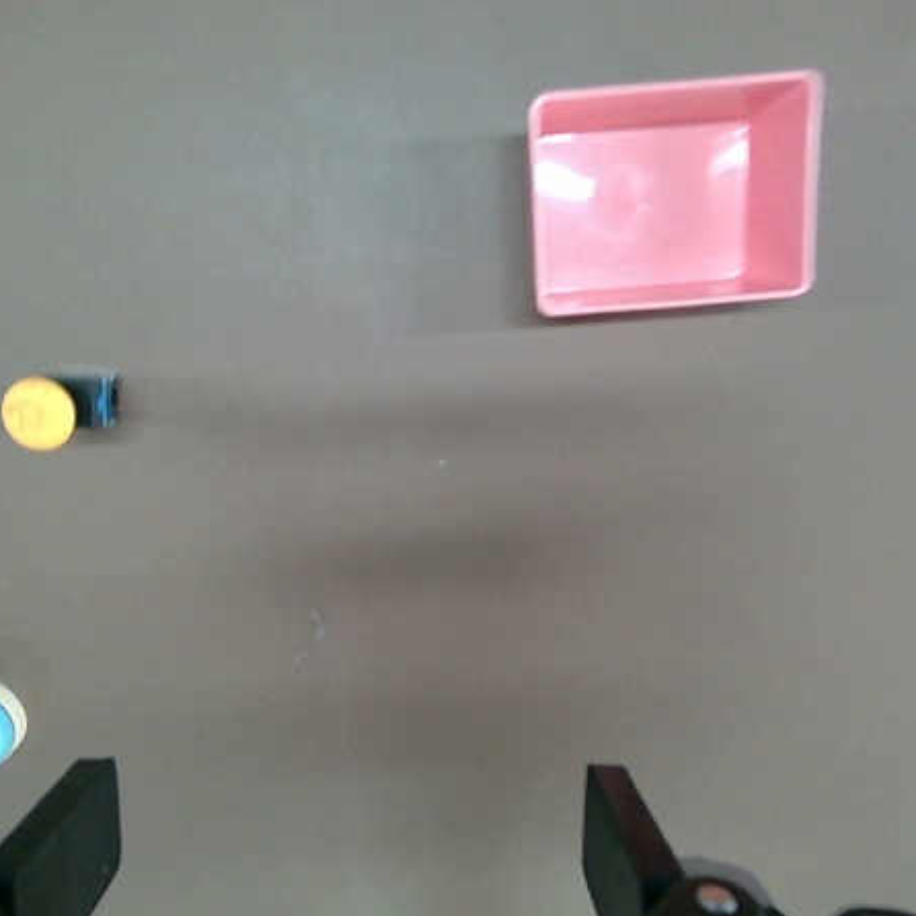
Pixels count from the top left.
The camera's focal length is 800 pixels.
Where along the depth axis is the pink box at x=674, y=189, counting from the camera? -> around 19 inches
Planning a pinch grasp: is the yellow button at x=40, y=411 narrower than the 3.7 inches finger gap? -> yes
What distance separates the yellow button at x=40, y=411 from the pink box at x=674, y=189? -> around 15 inches
